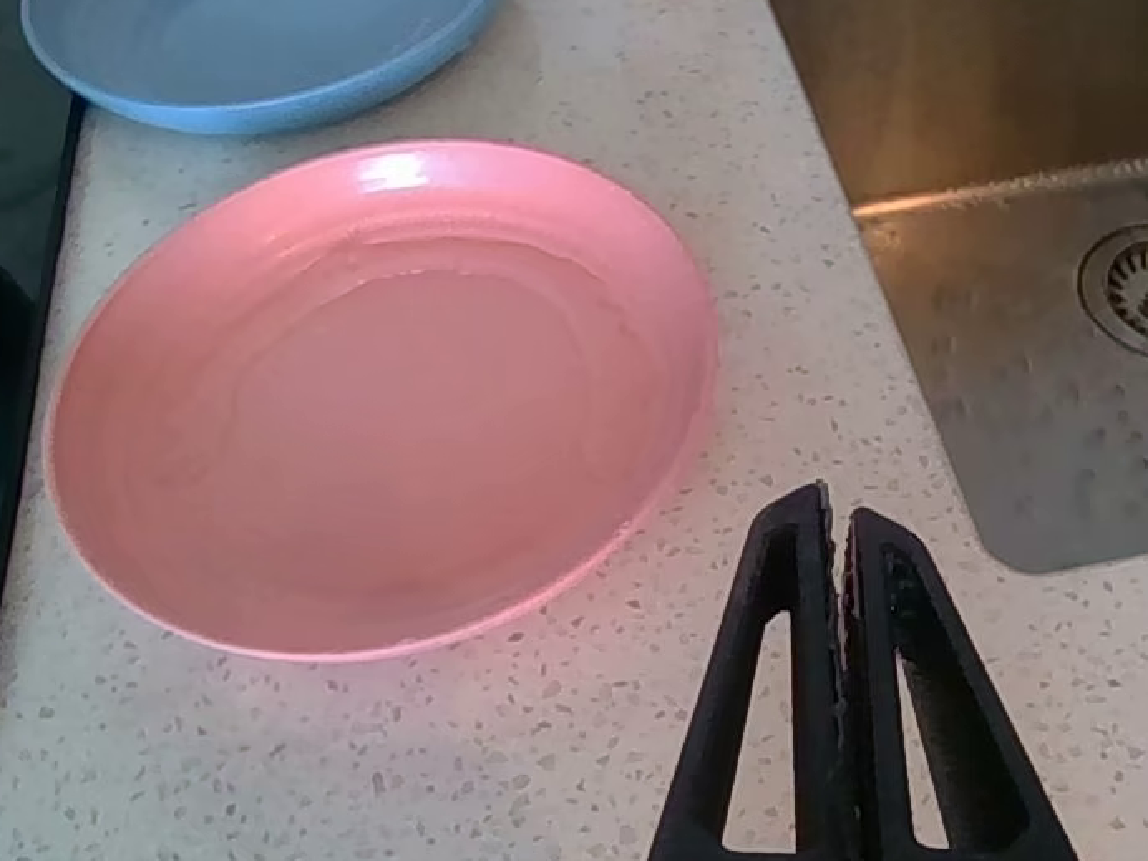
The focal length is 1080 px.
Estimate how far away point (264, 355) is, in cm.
37.7
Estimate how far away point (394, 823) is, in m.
0.281
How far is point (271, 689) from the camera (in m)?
0.303
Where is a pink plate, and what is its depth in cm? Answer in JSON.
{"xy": [382, 394], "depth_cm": 36.9}
